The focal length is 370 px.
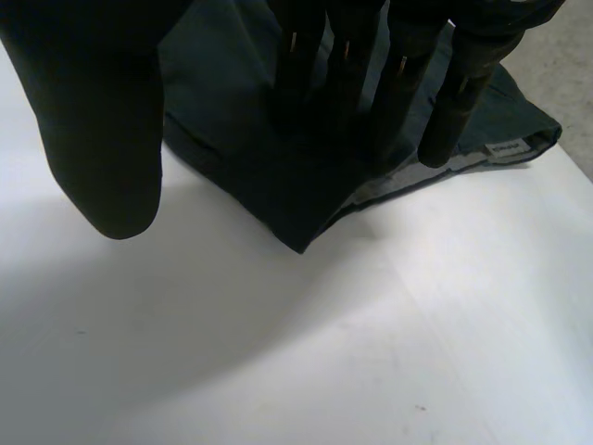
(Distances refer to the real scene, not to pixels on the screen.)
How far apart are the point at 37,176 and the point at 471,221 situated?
0.835ft

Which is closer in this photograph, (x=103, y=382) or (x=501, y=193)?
(x=103, y=382)

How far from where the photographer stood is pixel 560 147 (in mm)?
563

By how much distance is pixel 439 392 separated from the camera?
15.9 cm

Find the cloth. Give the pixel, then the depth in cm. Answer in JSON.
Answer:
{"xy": [233, 121], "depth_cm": 16.8}

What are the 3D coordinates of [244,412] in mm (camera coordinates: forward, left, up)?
(114, 15, -60)

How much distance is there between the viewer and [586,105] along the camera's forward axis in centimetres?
54.1

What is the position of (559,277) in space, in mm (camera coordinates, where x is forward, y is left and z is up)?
(286, -210, -46)

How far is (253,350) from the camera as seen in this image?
126 mm

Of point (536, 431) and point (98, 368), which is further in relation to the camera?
point (536, 431)

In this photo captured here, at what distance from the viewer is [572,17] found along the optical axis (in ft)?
1.76

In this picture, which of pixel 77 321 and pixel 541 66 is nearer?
pixel 77 321

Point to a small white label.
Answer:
[505, 149]

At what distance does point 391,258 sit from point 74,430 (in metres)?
0.15

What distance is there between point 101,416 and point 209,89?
13.9cm

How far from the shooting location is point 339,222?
18.5cm

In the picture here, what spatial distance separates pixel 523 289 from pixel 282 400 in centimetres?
20.3

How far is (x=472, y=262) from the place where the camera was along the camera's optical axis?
0.756ft

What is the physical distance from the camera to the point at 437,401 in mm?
156
